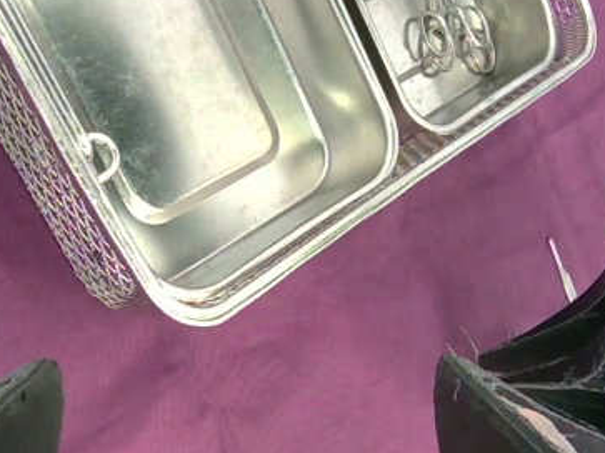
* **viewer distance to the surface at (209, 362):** 329 mm
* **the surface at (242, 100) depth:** 358 mm
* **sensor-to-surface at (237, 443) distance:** 331 mm
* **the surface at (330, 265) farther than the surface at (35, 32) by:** 88 mm
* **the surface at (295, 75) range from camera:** 379 mm
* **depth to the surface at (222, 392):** 331 mm
